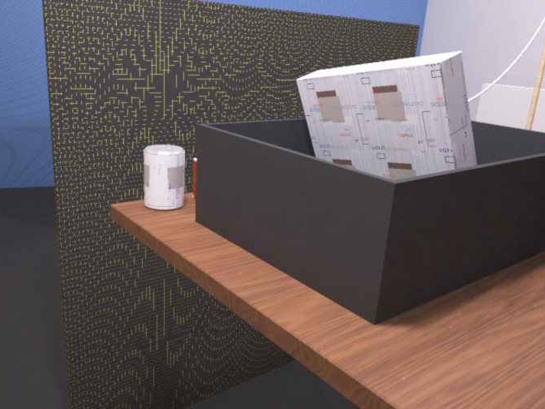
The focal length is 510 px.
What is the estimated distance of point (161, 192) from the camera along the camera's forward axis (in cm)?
90.3

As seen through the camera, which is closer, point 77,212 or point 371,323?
point 371,323

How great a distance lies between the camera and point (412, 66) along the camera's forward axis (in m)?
0.715

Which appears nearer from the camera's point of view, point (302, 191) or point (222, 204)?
point (302, 191)

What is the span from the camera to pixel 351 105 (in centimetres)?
83.2

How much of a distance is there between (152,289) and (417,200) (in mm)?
999

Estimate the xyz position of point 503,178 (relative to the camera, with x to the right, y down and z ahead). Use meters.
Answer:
(0.309, -0.035, 0.688)

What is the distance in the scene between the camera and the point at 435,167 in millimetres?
760

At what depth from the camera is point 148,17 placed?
1.183 meters

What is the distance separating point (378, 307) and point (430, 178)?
15.9 cm

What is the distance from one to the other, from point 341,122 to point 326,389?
3.872 ft

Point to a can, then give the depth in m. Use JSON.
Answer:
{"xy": [164, 177], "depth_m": 0.895}

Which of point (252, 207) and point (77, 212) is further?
point (77, 212)

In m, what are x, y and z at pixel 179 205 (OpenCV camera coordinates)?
(-0.172, 0.002, 0.930)

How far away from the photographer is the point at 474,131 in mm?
1088

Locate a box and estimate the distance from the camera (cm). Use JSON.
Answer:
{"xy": [392, 116], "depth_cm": 78.0}

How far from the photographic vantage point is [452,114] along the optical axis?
71.6 cm

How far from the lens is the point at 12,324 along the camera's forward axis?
1982 millimetres

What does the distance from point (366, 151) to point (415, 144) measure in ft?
0.329
